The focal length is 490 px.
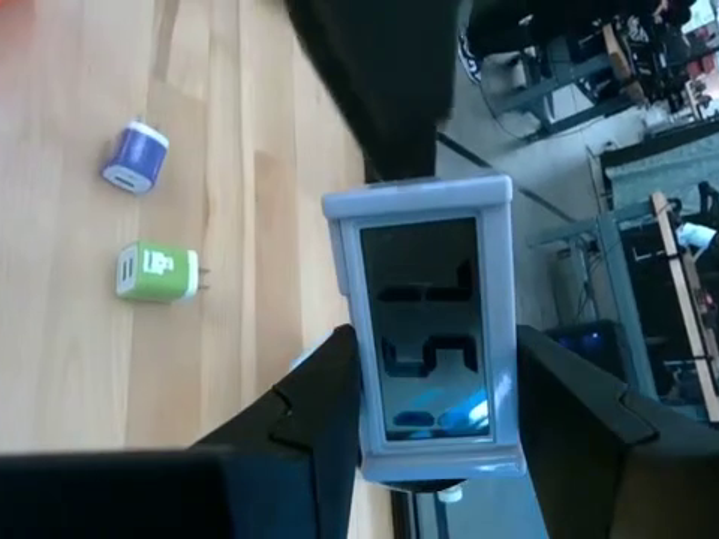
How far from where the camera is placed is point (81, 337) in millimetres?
296

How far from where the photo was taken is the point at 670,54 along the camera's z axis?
3024mm

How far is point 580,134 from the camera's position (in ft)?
16.330

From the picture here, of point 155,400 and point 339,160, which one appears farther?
point 339,160

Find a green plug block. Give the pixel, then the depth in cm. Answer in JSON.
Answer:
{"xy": [158, 273], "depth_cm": 30.6}

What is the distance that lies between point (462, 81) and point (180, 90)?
2.926 metres

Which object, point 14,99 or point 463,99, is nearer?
point 14,99

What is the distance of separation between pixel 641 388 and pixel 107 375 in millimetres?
2853

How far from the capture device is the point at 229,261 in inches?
15.14

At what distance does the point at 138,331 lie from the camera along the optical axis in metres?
0.321

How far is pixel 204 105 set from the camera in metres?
0.403

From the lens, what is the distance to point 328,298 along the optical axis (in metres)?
0.455

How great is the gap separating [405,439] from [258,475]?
0.207 ft

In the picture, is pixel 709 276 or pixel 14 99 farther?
pixel 709 276

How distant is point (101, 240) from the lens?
0.318 meters

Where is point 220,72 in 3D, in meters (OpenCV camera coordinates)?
(-0.118, -0.169, 0.425)

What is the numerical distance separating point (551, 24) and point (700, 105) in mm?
2188

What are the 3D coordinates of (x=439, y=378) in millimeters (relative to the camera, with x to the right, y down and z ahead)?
(16, 22, 97)
